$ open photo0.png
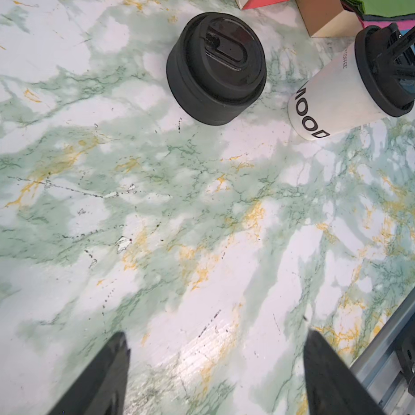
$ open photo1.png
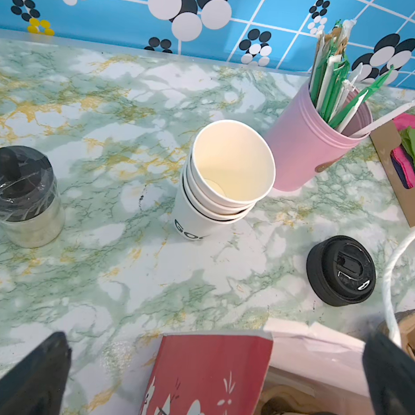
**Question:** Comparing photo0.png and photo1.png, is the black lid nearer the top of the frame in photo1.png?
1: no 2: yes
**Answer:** 1

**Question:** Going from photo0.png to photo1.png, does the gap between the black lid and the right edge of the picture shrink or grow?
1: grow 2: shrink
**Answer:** 2

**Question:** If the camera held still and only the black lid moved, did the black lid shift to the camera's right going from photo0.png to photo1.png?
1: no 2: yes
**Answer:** 2

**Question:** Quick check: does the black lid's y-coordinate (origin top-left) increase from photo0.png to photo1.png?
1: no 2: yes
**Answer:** 2

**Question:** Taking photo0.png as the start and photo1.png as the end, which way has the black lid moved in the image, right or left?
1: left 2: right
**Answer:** 2

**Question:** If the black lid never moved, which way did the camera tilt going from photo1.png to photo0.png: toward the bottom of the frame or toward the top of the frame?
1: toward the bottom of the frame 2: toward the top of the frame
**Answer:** 1

